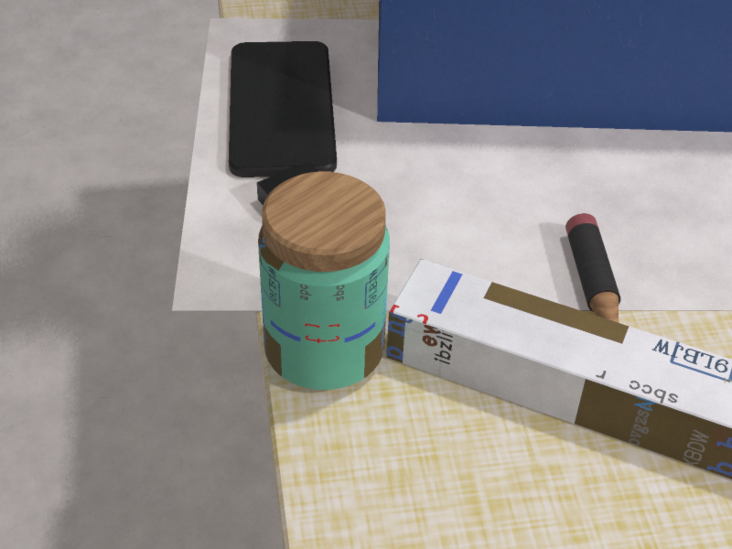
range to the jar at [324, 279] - 0.540 meters.
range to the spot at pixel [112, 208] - 1.615 meters.
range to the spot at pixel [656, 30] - 0.713 meters.
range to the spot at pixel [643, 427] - 0.570 meters.
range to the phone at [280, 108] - 0.761 meters.
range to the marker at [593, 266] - 0.647 meters.
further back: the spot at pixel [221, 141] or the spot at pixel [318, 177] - The spot at pixel [221, 141].
